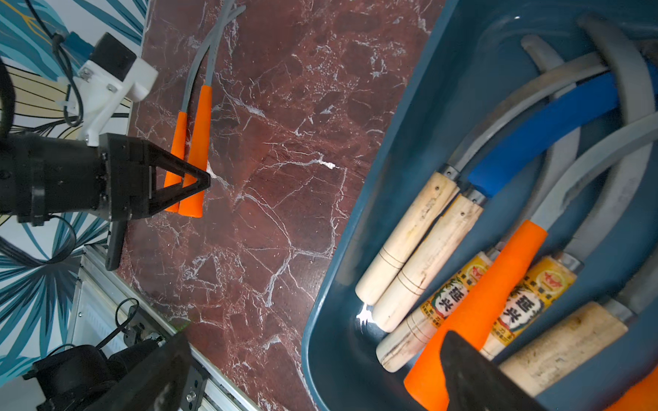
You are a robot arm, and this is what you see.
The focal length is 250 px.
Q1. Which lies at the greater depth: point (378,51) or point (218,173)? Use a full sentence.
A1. From the camera's viewpoint, the farther of point (378,51) and point (218,173) is point (218,173).

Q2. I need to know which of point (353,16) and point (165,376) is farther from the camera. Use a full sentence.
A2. Of point (353,16) and point (165,376), the one with the larger depth is point (353,16).

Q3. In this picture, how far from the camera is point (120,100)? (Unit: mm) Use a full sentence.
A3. The camera is separated from point (120,100) by 209 millimetres.

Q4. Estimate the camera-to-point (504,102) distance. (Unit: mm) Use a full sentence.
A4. Point (504,102) has a depth from the camera of 206 millimetres.

